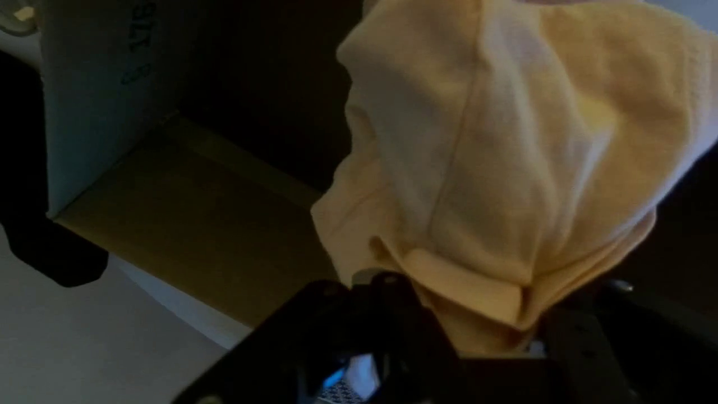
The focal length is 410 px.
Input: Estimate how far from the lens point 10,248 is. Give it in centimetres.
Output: 76.4 cm
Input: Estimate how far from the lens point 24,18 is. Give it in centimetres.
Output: 51.3 cm
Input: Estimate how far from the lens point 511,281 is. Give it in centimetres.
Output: 12.5 cm
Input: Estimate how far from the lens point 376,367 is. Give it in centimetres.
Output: 12.1 cm
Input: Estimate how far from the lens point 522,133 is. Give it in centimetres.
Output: 11.5 cm
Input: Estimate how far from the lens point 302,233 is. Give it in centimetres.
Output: 48.8 cm
